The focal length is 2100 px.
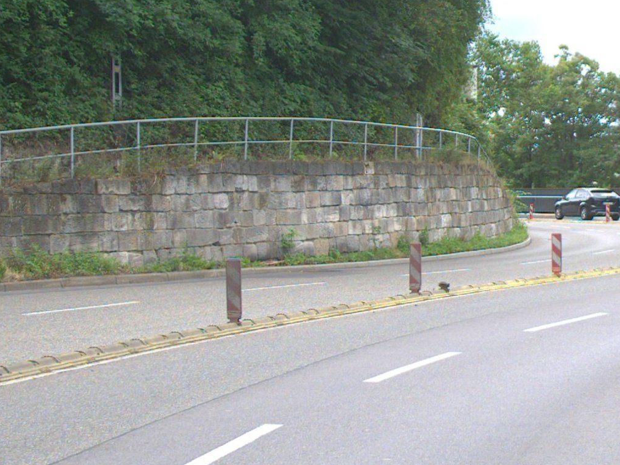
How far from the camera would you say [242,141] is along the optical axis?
40.5m

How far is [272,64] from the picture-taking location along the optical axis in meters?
41.9

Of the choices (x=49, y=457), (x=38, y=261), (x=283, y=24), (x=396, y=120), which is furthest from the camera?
(x=396, y=120)

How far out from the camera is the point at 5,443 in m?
12.2

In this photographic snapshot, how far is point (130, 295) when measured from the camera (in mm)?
28314

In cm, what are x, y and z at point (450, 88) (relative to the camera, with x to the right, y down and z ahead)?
(348, -355, 5197)

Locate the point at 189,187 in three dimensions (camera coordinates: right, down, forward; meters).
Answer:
(-2.03, -0.75, 35.41)

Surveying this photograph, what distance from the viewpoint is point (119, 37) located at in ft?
118

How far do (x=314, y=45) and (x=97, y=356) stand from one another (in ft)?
85.6

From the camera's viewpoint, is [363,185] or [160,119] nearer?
[160,119]

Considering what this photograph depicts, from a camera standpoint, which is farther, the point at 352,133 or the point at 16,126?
the point at 352,133

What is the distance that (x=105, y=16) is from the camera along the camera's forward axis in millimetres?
35706

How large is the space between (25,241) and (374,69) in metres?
16.7

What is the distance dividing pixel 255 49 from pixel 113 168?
7.16m

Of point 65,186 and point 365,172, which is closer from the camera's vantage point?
point 65,186

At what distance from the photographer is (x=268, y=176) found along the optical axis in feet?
125

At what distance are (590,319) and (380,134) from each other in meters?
25.0

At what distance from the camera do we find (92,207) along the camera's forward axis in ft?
107

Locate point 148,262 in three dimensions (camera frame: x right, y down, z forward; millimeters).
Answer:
(-2599, 479, 33855)

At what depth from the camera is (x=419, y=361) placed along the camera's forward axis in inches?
711

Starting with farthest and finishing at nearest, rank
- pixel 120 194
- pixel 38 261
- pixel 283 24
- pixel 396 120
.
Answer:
pixel 396 120 > pixel 283 24 > pixel 120 194 > pixel 38 261

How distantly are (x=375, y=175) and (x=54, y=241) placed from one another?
1205 centimetres

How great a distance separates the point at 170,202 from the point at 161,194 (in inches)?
11.4
